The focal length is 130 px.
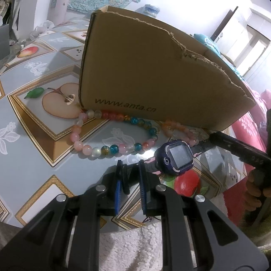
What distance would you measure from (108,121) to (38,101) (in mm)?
99

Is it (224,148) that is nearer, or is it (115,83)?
(115,83)

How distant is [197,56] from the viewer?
91 millimetres

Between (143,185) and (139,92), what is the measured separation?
0.092 meters

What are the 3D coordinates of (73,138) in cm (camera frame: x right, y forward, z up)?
(-6.2, 11.8, -0.3)

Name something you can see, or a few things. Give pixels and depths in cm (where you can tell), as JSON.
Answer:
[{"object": "fruit-pattern tablecloth", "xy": [15, 135]}, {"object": "pink-orange bracelet", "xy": [178, 128]}, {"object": "cardboard box", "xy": [150, 79], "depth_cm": 11.5}, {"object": "purple smart watch", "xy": [178, 159], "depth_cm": 14.5}]

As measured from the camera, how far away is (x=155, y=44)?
0.082 meters

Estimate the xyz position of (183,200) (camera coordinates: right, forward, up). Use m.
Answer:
(0.031, 0.071, -0.042)

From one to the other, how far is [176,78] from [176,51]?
32mm

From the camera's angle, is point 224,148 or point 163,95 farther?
point 224,148

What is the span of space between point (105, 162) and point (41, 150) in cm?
6.8

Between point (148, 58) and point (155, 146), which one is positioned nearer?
point (148, 58)

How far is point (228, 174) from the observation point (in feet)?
0.647

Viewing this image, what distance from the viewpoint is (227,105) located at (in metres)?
0.162

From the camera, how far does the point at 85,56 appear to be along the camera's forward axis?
0.284 ft

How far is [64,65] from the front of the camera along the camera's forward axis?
0.567ft

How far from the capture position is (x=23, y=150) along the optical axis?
0.092 metres

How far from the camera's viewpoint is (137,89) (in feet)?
0.413
